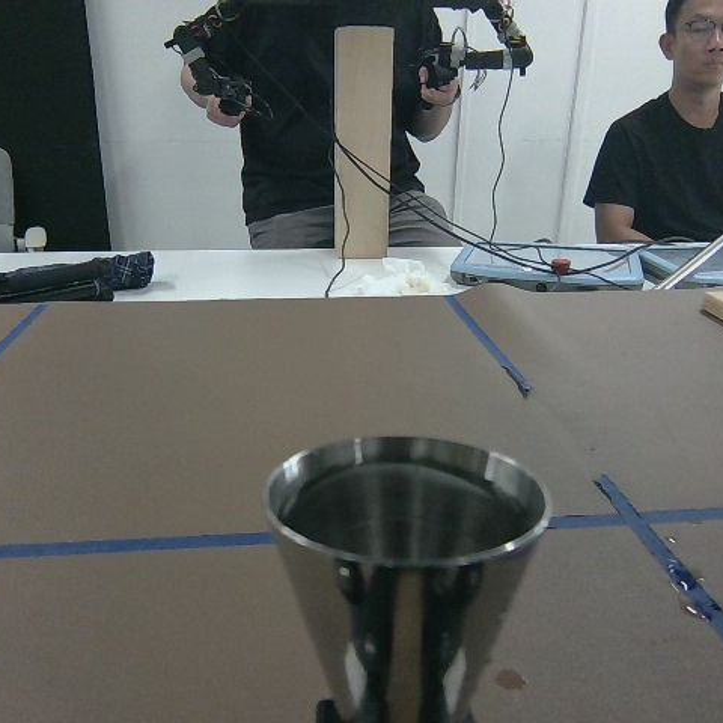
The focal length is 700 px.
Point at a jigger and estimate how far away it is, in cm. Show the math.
Location: (422, 580)
Opposite edges: (291, 579), (520, 579)
Size in pixels = 520 - 291 = 229 px
True size ≈ 5.0 cm
Distance from the camera = focal length · true size / size in pixels = 700 · 5.0 / 229 = 15.3 cm
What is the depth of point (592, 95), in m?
2.526
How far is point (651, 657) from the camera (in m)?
0.268
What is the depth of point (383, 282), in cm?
106.2
